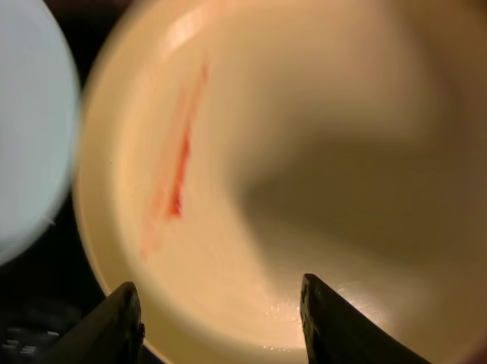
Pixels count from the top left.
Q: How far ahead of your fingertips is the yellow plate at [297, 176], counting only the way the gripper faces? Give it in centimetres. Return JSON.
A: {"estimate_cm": 7.8}
